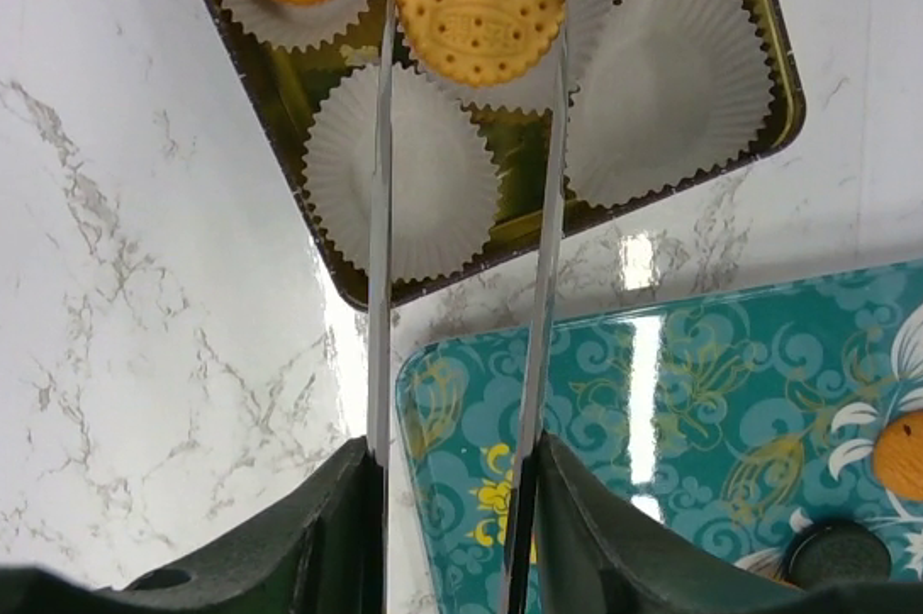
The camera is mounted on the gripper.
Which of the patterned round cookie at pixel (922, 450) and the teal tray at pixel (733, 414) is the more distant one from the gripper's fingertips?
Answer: the patterned round cookie
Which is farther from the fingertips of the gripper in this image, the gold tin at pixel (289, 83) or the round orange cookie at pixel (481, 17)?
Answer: the gold tin
